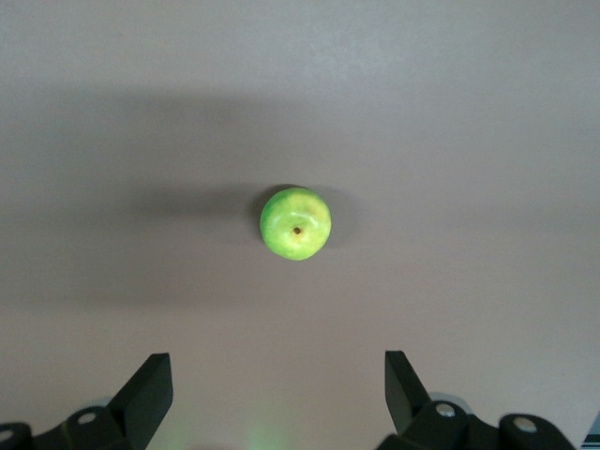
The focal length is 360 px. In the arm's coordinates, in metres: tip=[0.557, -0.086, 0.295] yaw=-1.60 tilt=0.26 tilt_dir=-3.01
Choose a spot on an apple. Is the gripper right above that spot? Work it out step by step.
Apple: at (296, 216)
Going straight down, the gripper lands at: (279, 193)
Gap right in the image ≈ 0.019 m
Gap up in the image ≈ -0.019 m
Image right, in the arm's axes = (cos(yaw), sin(yaw)) = (cos(-1.60), sin(-1.60)) = (-0.029, -1.000)
Image up, in the arm's axes = (-sin(yaw), cos(yaw)) = (1.000, -0.029)
Move = gap right · image right + gap up · image up = 0.019 · (-0.029, -1.000) + (-0.019) · (1.000, -0.029) = (-0.020, -0.018) m
New position = tip + move = (0.557, -0.086) + (-0.020, -0.018) = (0.537, -0.104) m
Distance to move = √((-0.020)² + (-0.018)²) = 0.027 m
Lined up (within 0.02 m)? 0.027 ≥ 0.02, so no
